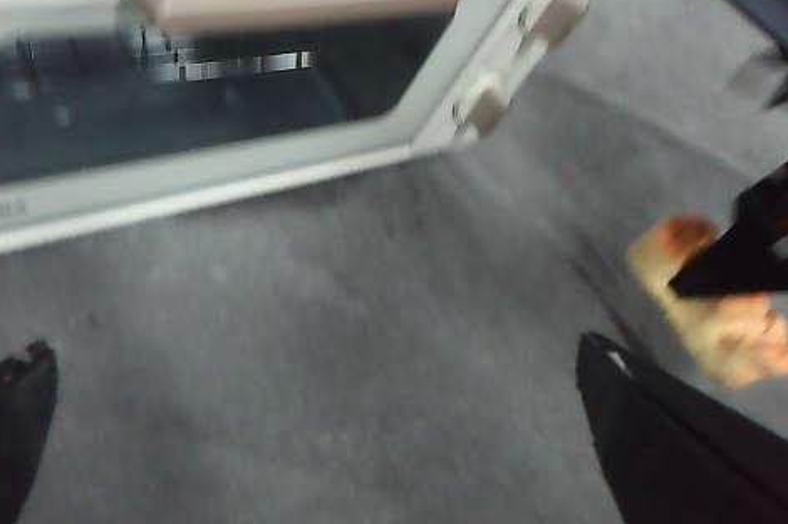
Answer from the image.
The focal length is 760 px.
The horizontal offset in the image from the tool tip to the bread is 23.6 cm to the right.
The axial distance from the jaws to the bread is 27.0 cm.
